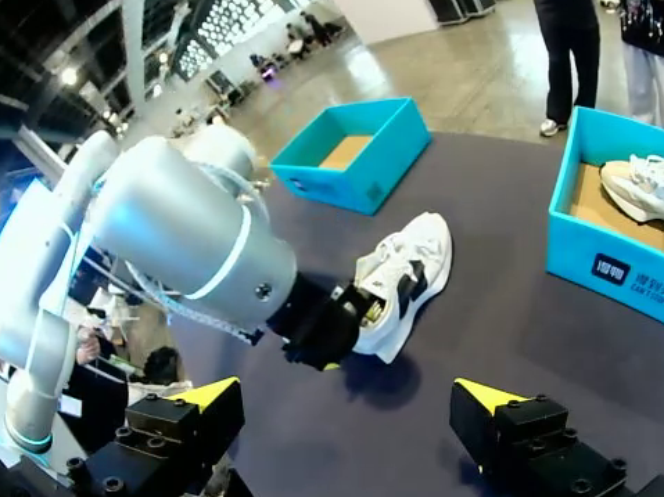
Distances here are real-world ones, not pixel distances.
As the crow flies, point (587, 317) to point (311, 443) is 0.500 m.
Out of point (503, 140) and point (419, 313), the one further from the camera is point (503, 140).
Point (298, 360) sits 0.319 m from the camera.
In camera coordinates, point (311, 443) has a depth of 0.426 m.
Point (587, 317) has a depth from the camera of 0.298 m.
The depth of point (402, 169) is 0.698 m.
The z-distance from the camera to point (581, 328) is 0.296 m.
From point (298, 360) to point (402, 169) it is 0.545 m.
